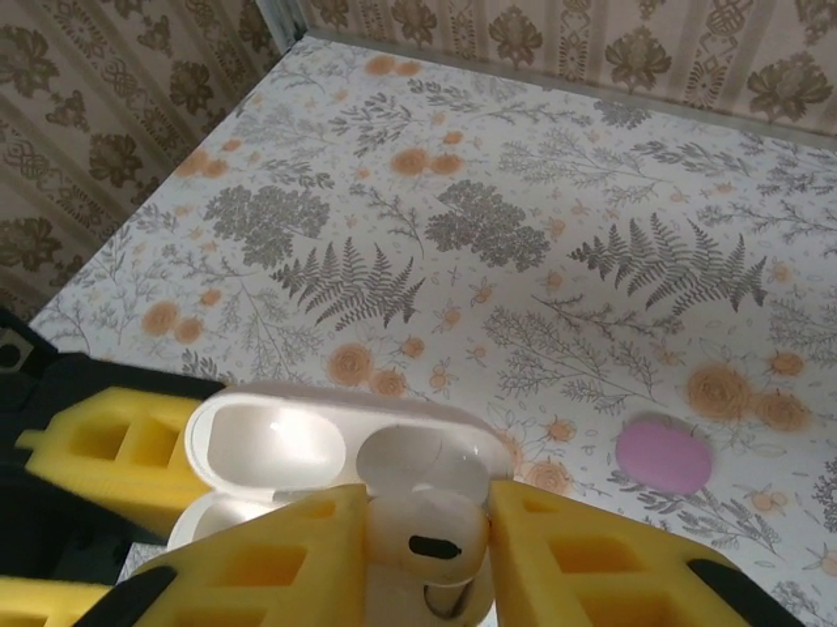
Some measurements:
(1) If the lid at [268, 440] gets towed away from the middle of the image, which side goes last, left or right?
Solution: right
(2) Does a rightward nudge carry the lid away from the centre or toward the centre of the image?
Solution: toward the centre
